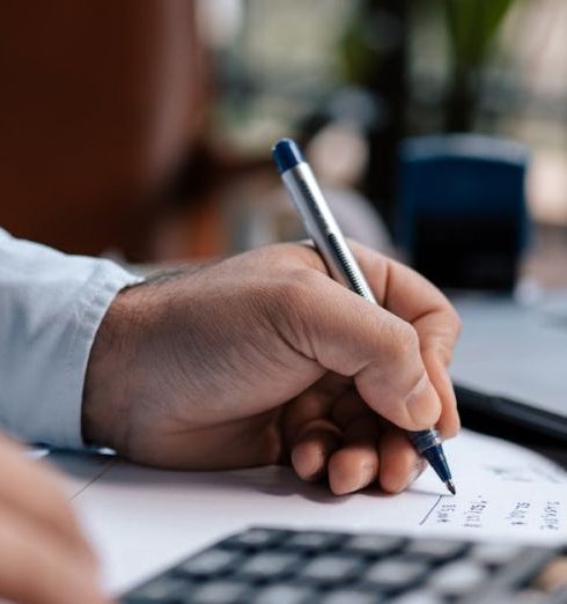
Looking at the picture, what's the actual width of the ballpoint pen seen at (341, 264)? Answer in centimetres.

0.9 cm.

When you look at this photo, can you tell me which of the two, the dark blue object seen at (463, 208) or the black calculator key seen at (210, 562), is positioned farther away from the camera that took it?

The dark blue object.

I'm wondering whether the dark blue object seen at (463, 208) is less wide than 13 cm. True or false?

True.

